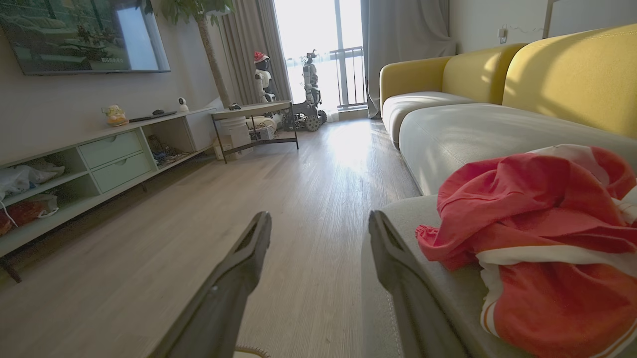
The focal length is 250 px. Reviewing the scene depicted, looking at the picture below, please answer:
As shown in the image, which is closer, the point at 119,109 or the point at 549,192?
the point at 549,192

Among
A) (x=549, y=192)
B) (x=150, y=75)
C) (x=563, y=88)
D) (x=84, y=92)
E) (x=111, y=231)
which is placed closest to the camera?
(x=549, y=192)

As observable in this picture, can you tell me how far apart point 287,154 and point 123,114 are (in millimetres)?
1270

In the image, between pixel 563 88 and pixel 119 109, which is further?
pixel 119 109

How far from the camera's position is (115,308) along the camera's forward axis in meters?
0.80

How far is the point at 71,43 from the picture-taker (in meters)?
1.56

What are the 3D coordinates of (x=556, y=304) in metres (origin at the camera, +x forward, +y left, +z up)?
(0.170, -0.171, -0.090)

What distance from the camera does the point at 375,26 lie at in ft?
10.40

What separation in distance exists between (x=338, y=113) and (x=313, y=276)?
316.0cm

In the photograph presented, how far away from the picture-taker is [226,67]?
3251mm

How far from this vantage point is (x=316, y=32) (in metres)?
3.52

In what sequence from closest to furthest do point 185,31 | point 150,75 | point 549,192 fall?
point 549,192 < point 150,75 < point 185,31

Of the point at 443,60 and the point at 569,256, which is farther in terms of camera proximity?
the point at 443,60

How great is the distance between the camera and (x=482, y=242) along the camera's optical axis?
210mm

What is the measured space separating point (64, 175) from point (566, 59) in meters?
2.44

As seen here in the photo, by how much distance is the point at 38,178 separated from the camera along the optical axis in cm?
121.0

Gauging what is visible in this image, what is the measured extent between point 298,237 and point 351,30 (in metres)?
3.44

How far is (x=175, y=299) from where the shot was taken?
2.626 ft

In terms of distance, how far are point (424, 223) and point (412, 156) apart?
823 mm

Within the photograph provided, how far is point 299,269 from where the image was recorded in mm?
855

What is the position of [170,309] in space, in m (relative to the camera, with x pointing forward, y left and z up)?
(0.766, 0.460, -0.413)

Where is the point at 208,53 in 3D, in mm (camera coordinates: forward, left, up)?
(2632, 1173, 1330)

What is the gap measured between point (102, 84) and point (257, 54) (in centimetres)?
191.3
